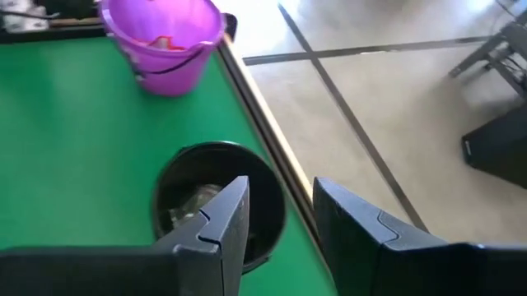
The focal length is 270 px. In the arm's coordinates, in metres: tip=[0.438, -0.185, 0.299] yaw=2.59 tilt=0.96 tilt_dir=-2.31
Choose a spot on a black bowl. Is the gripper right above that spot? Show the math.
Black bowl: at (268, 178)
Spot straight below the gripper: (211, 278)
Offset right in the picture: about 0.048 m
Offset up in the picture: about 0.105 m
Picture right, in the arm's axes = (cos(yaw), sin(yaw)) = (cos(2.59), sin(2.59)) = (-0.852, 0.524)
Picture up, in the arm's axes = (-sin(yaw), cos(yaw)) = (-0.524, -0.852)
Move = offset right * picture right + offset up * picture up = 0.048 * (-0.852, 0.524) + 0.105 * (-0.524, -0.852) = (-0.096, -0.064) m
New position = tip + move = (0.438, -0.185) + (-0.096, -0.064) = (0.342, -0.249) m
Length of the move = sqrt((-0.096)^2 + (-0.064)^2) = 0.115 m
Lined up (within 0.02 m)? 0.115 >= 0.02, so no
